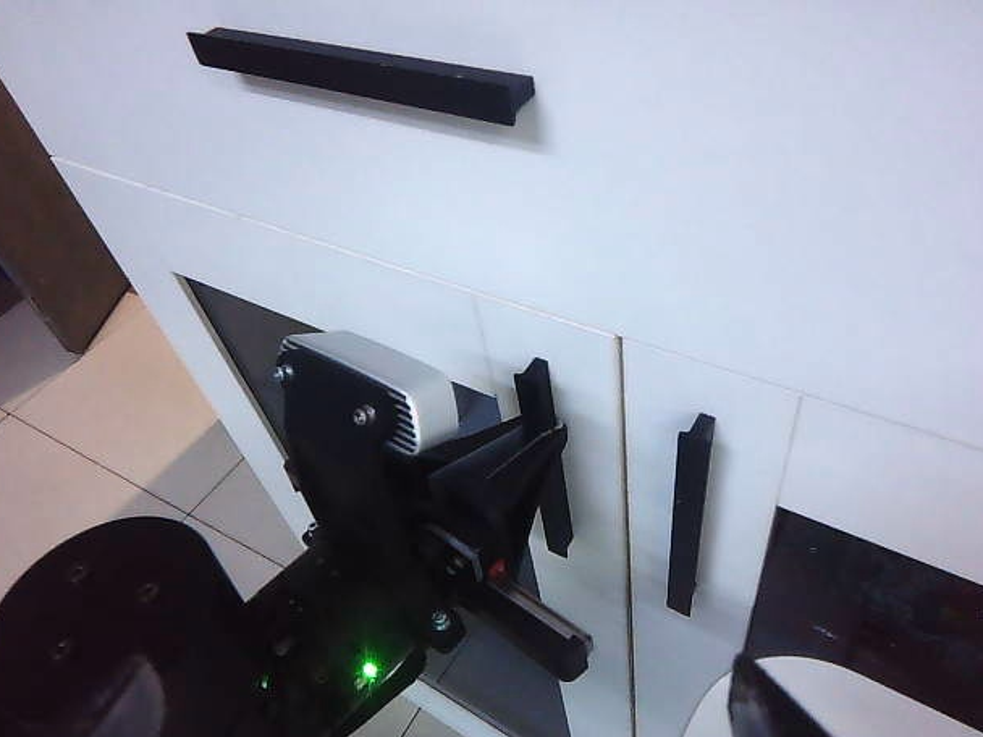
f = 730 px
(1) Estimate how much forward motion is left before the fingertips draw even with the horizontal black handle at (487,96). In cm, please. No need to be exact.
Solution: ~17 cm
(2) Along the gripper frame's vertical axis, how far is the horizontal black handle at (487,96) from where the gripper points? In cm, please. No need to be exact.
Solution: up: 4 cm
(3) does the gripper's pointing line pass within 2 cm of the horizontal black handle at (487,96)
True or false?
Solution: false
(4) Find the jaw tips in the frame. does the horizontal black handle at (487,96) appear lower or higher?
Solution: higher
